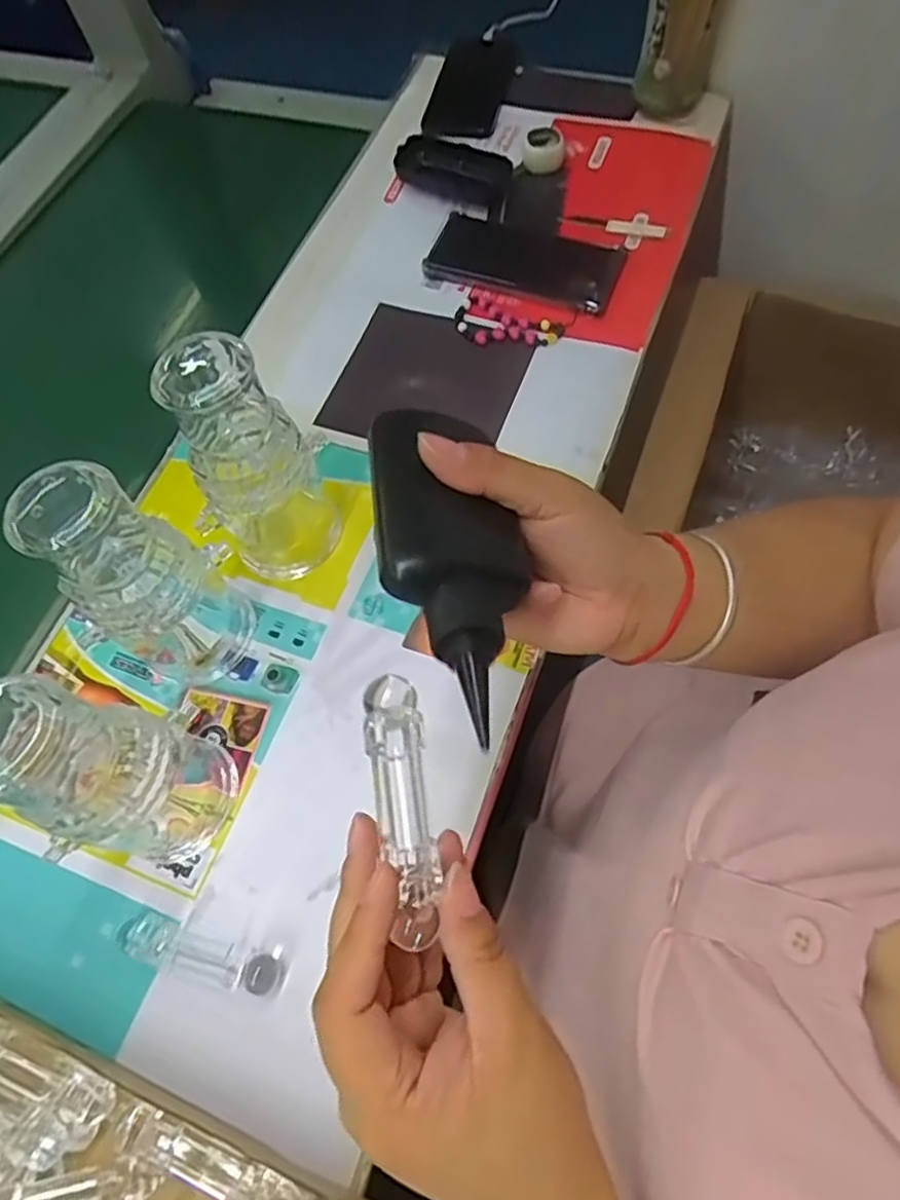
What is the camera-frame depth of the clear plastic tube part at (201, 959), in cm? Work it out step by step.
Edges: (120, 929), (284, 979)
True size parallel to the image plane ≈ 9.7 cm
Apparent size = √((284 − 120)² + (979 − 929)²) = 171 px
Focal length ≈ 690 px
Depth = focal length × true size / apparent size = 690 × 9.7 / 171 = 39.1 cm
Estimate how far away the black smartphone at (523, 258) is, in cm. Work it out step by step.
Edges: (433, 244), (616, 284)
True size parallel to the image plane ≈ 16.5 cm
Apparent size = √((616 − 433)² + (284 − 244)²) = 187 px
Depth = focal length × true size / apparent size = 690 × 16.5 / 187 = 60.9 cm
